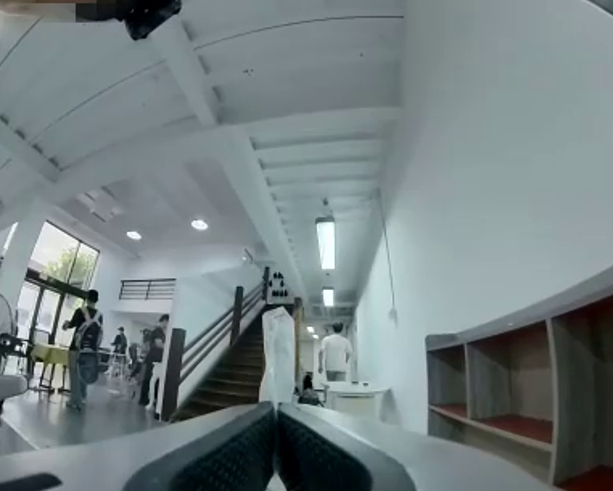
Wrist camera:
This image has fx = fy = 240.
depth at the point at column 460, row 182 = 0.9 meters
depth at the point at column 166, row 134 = 1.7 meters
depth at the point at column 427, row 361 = 0.8 meters
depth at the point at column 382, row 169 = 2.2 meters
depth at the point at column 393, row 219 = 2.0 meters
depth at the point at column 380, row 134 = 1.9 meters
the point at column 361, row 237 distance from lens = 3.3 meters
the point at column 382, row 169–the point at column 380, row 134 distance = 0.4 meters
